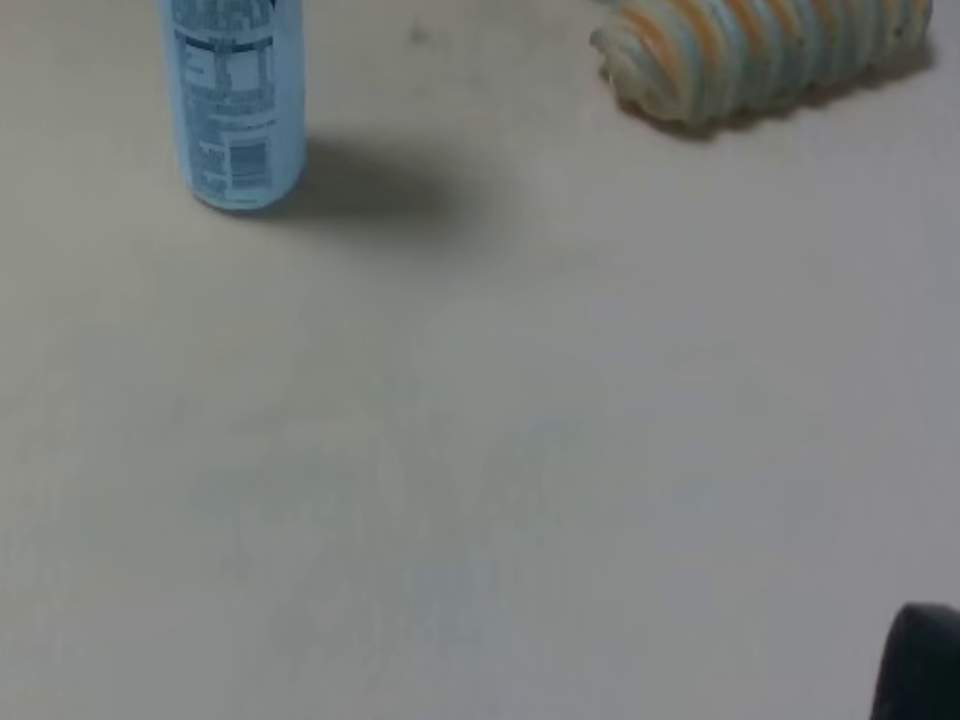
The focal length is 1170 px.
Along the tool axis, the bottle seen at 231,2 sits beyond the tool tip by 28.7 centimetres.
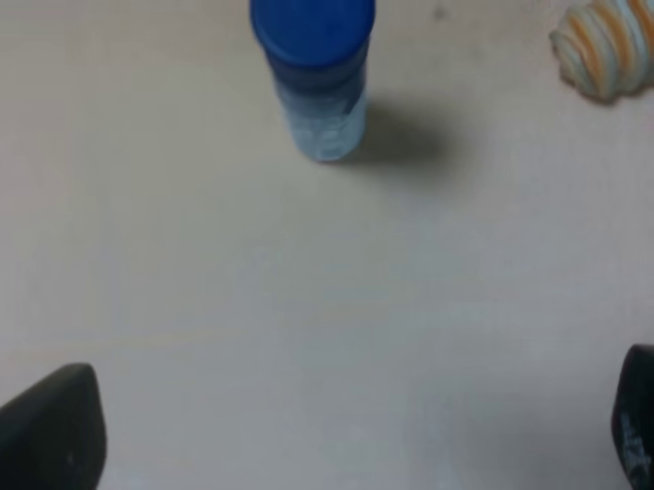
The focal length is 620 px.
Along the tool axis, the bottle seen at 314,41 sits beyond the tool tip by 15.0 centimetres.
